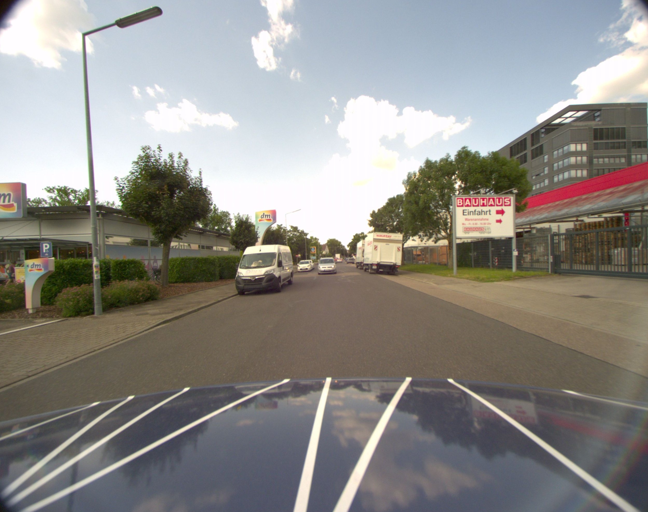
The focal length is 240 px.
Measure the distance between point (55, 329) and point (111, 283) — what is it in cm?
381

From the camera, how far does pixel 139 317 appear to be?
7517 mm

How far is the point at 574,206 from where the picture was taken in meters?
23.8

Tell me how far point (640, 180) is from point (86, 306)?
38752 mm

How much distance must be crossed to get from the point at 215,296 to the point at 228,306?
7.77ft

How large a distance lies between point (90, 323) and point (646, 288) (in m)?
19.7

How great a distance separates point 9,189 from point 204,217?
10.9 metres

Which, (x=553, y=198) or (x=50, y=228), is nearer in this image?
(x=50, y=228)

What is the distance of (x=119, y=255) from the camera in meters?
16.7

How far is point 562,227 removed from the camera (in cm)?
2777

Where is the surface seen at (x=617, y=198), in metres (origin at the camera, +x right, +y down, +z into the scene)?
(25.63, -4.99, 20.13)

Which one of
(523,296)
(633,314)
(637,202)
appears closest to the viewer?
(633,314)

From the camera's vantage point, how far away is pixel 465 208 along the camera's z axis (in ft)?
52.4

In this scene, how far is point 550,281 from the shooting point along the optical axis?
39.7 ft

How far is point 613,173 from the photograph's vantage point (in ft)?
73.7

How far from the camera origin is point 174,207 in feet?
42.1

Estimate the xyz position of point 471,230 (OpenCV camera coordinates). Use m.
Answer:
(10.14, -1.70, 16.02)

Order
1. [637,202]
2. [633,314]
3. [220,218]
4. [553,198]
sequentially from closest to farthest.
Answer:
[633,314], [637,202], [553,198], [220,218]

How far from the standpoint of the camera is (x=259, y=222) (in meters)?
33.0

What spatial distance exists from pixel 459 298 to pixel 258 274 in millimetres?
8659

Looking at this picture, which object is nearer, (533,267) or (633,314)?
(633,314)

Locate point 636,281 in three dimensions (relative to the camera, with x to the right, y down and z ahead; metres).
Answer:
(14.58, 1.21, 10.66)

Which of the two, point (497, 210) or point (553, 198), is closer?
point (497, 210)
